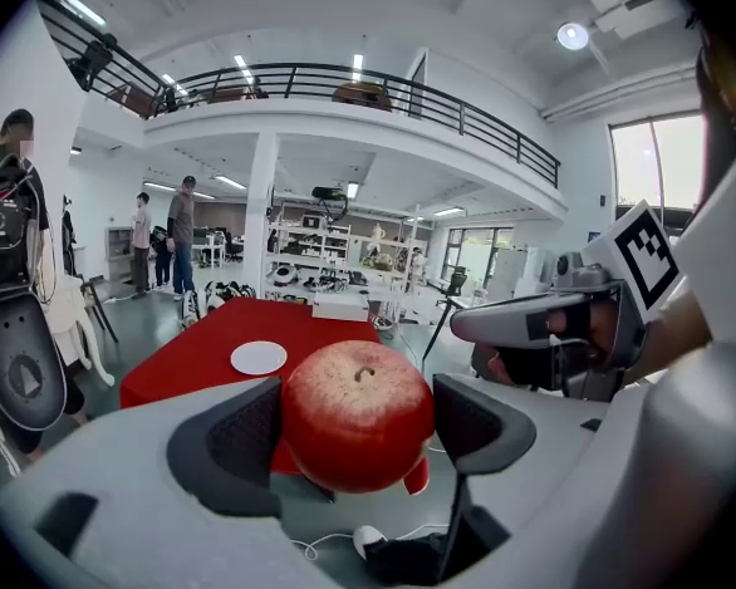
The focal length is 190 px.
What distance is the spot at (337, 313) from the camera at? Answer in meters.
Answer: 0.814 meters
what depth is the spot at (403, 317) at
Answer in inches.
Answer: 125.8 inches
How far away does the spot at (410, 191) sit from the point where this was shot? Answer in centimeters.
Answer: 443.3 centimeters
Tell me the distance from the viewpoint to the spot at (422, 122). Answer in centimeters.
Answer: 191.1 centimeters
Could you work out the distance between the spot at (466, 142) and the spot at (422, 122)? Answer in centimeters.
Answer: 71.2 centimeters
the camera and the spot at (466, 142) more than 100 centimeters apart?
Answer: yes
